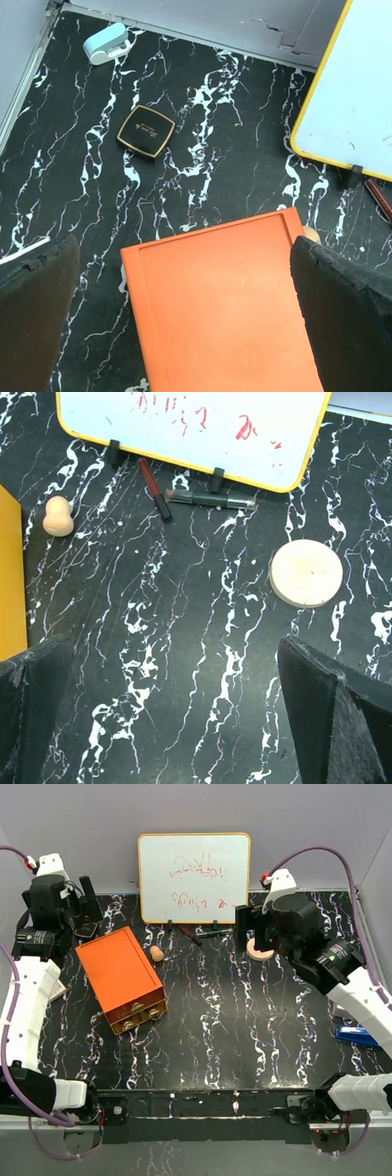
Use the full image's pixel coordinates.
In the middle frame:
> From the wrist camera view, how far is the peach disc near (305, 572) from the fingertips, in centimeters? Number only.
34.5
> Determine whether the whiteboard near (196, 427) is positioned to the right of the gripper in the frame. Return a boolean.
True
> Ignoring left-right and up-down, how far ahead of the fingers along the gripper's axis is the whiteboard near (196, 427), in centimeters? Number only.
38.1
